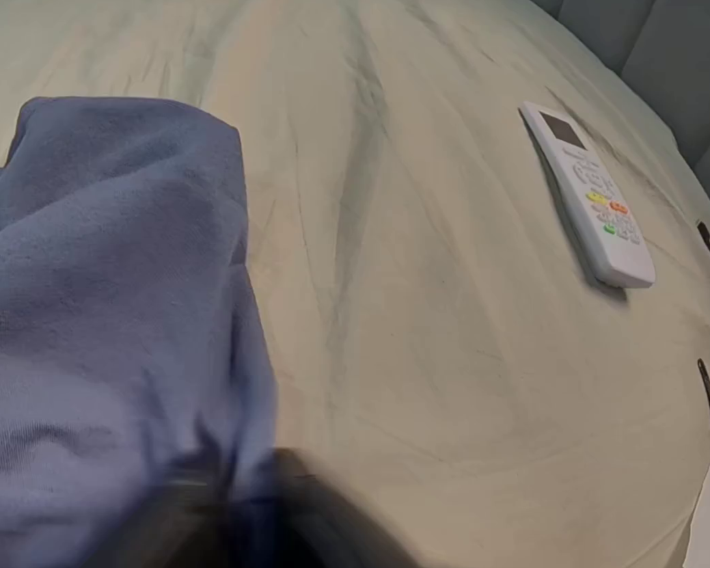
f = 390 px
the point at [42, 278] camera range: 8.3 cm
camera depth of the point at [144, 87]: 17.3 cm
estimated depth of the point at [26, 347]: 8.0 cm
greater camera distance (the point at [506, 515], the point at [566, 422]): The point at [566, 422]
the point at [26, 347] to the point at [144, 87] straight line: 16.0 cm
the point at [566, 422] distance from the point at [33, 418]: 18.4 cm
